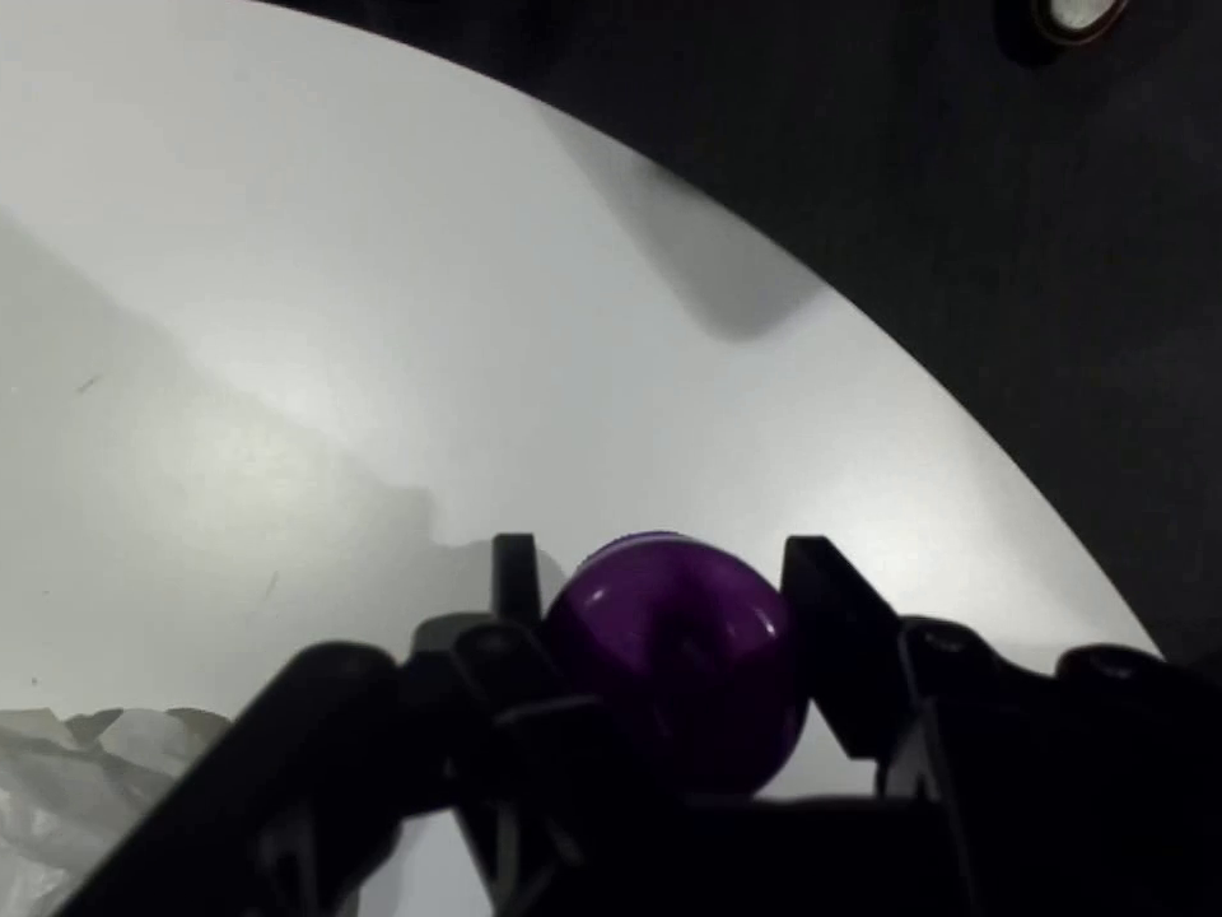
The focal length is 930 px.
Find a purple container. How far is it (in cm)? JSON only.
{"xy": [668, 628], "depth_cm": 14.8}
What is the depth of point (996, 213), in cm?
111.3
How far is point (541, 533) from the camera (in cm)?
31.0
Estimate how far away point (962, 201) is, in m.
1.117
